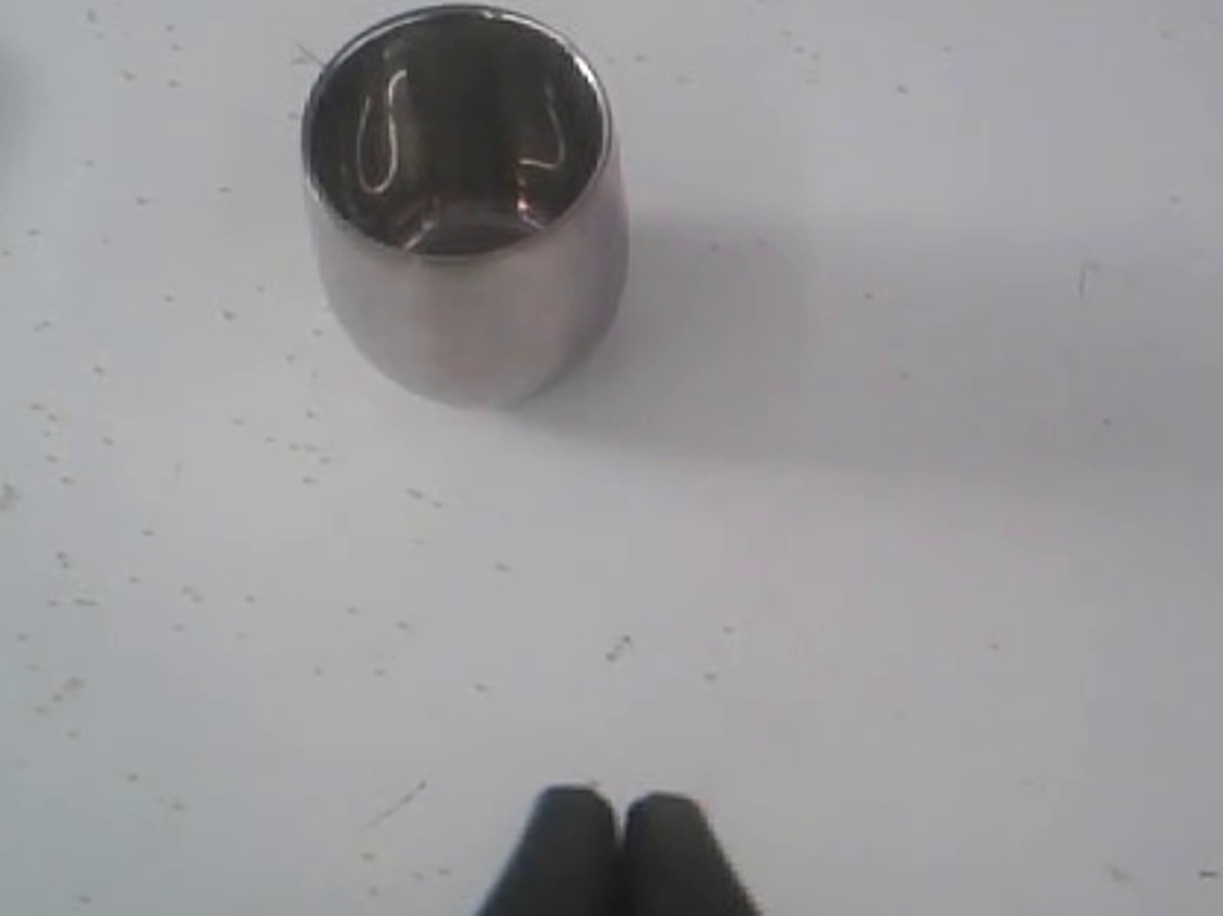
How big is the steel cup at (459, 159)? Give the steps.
Physical size ≈ 9.2 cm
Edges: (436, 6), (497, 408)
Size in pixels = √((497 - 436)² + (408 - 6)²) = 407 px
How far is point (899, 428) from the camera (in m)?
0.367
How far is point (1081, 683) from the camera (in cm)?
33.9
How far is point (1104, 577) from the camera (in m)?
0.350
